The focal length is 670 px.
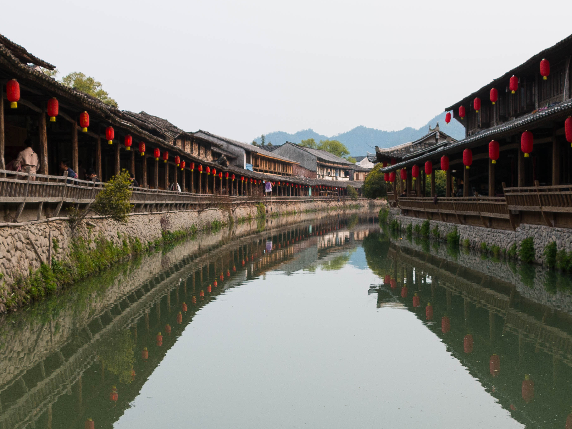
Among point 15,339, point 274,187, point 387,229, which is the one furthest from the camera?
point 274,187

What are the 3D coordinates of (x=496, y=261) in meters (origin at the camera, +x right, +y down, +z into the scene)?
(7.00, 1.58, 22.25)

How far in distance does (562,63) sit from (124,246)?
60.7 feet

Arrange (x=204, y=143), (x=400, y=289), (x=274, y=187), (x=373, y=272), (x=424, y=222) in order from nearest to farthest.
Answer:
(x=400, y=289), (x=373, y=272), (x=424, y=222), (x=204, y=143), (x=274, y=187)

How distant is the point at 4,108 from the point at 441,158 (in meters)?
18.6

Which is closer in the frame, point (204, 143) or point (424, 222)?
point (424, 222)

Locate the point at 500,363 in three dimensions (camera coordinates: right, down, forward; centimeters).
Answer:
(321, 223, 1005)

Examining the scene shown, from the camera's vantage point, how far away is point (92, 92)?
51885 millimetres

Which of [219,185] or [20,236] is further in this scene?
[219,185]

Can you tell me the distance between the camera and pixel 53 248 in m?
16.3

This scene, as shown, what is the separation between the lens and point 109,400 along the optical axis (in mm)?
8468

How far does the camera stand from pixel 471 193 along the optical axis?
32731mm

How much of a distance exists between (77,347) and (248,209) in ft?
131

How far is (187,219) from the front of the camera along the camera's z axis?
35.3 m

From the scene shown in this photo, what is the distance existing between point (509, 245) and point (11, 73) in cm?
1604

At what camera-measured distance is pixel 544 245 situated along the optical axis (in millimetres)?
19660

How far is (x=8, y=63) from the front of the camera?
12.5 m

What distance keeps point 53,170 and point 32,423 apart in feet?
62.3

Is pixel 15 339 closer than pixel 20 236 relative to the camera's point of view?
Yes

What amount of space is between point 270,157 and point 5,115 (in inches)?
2210

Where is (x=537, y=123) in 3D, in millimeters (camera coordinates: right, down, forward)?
(7120, -2590, 19043)

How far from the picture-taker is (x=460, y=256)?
24988 mm

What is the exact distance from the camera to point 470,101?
3864 cm
